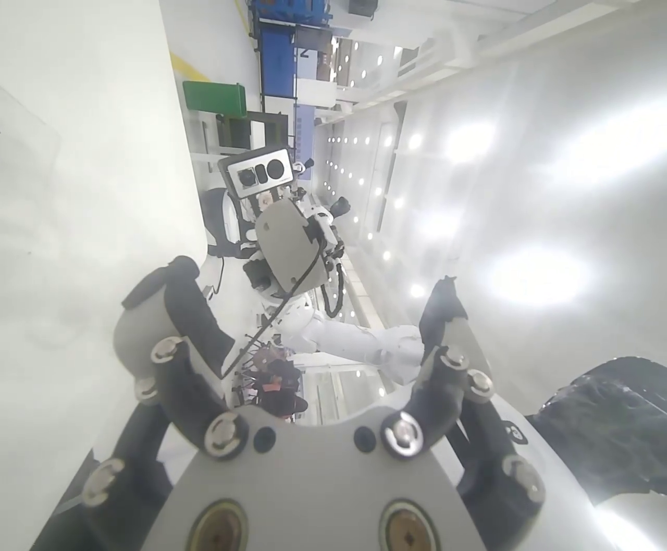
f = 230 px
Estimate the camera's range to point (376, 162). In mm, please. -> It's roughly 6558 millimeters from the lens.
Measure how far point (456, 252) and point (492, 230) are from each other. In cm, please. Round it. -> Just about 69 centimeters.
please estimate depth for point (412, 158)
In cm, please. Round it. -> 537 centimeters, roughly.
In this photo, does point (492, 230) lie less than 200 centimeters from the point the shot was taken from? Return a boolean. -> False
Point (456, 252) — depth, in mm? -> Roughly 4483 millimeters from the viewpoint.
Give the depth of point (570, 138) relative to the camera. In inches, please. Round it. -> Close to 122 inches.
